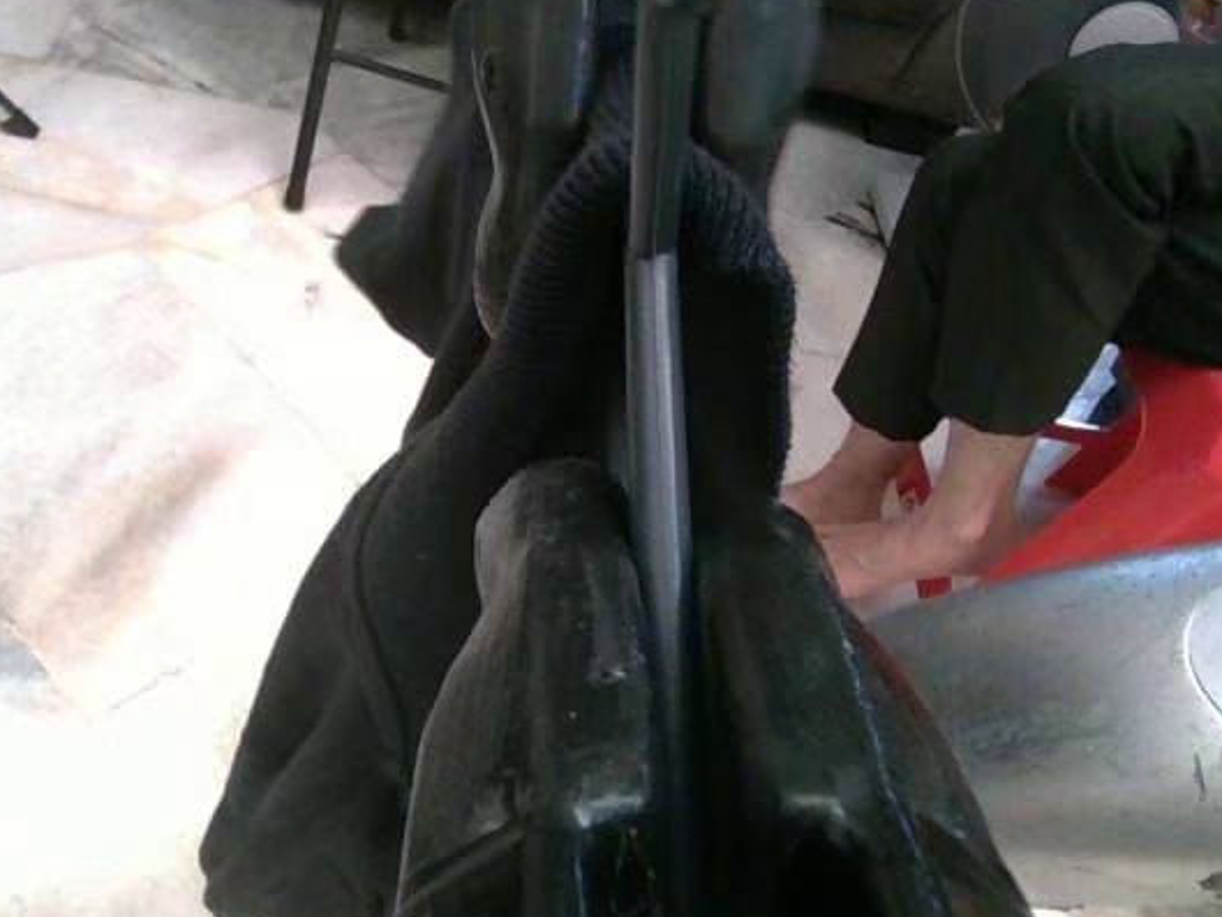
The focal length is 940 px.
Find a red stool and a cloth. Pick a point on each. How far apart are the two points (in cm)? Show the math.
Red stool: pixel (1188, 470), depth ≈ 69.3 cm
Cloth: pixel (1116, 215), depth ≈ 65.3 cm
Difference across the image ≈ 19.5 cm
Depth difference = 69.3 - 65.3 = 4.0 cm
Total distance = sqrt(difference across the image^2 + depth difference^2) = sqrt(19.5^2 + 4.0^2) = 19.9 cm
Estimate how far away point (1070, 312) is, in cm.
70.3
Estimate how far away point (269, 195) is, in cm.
115.1
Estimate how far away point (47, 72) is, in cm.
118.5
